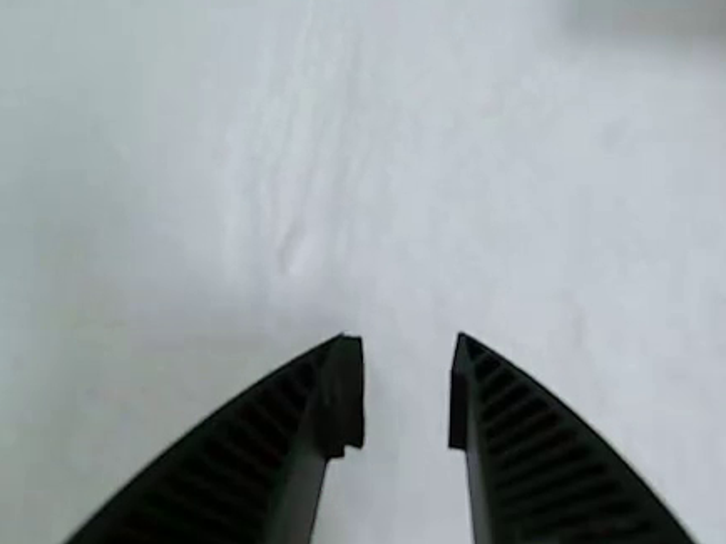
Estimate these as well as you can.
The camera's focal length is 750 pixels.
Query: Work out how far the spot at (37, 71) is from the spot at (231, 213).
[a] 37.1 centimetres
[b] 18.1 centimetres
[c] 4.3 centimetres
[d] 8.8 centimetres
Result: [d] 8.8 centimetres
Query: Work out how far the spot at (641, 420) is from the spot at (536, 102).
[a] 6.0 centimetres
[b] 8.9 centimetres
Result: [b] 8.9 centimetres
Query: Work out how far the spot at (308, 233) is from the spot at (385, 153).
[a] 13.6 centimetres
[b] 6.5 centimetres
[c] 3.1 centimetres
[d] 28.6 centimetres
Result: [c] 3.1 centimetres
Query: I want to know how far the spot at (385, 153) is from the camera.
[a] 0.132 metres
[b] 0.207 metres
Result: [b] 0.207 metres
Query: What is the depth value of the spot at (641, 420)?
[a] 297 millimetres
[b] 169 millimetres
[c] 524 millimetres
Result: [b] 169 millimetres
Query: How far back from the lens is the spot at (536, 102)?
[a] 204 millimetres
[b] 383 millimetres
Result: [a] 204 millimetres
